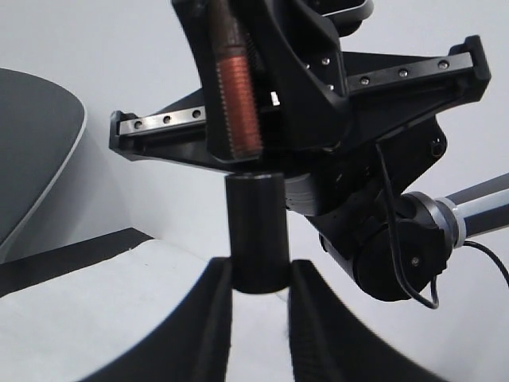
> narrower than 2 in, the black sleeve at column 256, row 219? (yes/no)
Yes
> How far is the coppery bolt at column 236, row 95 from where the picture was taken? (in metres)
0.11 m
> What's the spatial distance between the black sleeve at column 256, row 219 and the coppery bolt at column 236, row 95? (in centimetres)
4 cm
